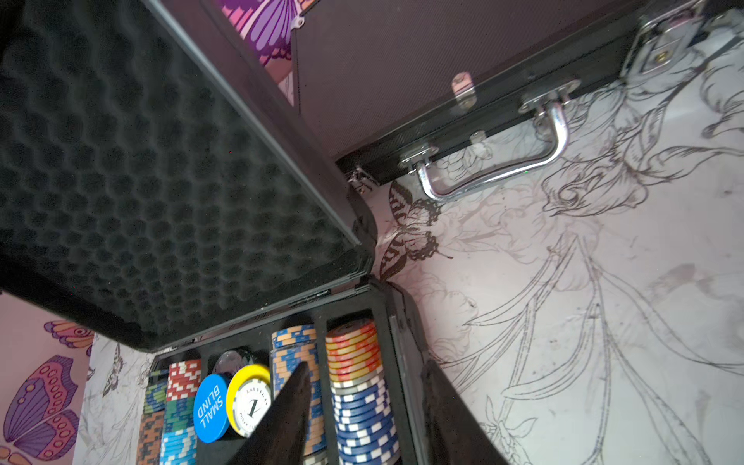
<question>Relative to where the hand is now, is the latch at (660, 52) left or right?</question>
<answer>right</answer>
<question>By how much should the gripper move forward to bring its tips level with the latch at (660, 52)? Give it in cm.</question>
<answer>11.4 cm</answer>
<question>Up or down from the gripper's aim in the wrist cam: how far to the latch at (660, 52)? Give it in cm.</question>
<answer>up: 10.5 cm</answer>
